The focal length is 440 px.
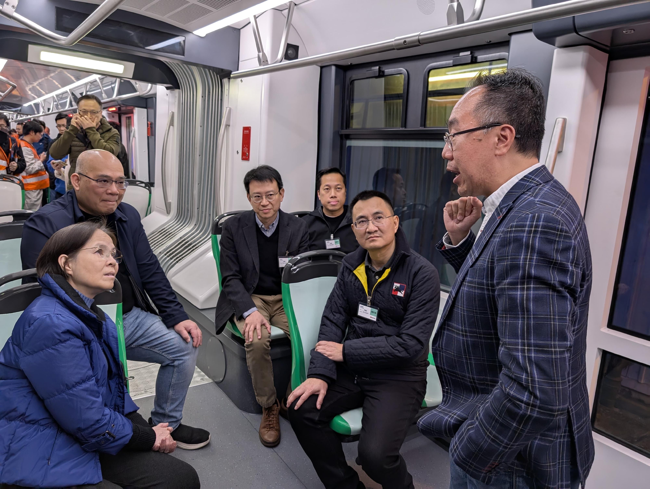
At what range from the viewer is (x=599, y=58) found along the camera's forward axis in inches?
86.1

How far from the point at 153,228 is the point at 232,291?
3675 millimetres

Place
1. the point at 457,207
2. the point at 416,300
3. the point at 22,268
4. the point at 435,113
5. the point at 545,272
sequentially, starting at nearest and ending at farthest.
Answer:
1. the point at 545,272
2. the point at 457,207
3. the point at 416,300
4. the point at 22,268
5. the point at 435,113

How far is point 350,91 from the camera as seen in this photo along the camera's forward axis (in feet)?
13.6

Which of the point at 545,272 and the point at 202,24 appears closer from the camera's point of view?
the point at 545,272

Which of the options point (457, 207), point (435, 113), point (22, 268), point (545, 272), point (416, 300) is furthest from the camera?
point (435, 113)

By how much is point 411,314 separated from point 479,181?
4.01 feet

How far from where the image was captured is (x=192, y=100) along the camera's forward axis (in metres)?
5.29

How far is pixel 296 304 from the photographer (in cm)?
258

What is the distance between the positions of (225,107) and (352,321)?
3.11 meters

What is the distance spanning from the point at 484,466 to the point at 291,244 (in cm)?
236

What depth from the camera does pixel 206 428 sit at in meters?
2.94

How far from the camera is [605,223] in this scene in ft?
7.65

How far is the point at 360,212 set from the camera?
239 centimetres

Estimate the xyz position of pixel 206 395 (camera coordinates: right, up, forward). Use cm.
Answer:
(-90, -115, 336)

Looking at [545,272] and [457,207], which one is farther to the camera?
[457,207]

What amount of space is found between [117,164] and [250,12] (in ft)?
4.78

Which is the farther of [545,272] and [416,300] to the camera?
[416,300]

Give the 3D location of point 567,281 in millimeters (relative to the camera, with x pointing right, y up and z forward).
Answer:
(522, -80, 951)

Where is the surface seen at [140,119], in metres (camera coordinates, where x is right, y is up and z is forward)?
(-3.60, 2.44, 8.62)

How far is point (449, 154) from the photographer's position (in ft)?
4.05

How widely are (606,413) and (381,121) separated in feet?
8.80

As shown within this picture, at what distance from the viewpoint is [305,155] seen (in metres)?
4.38
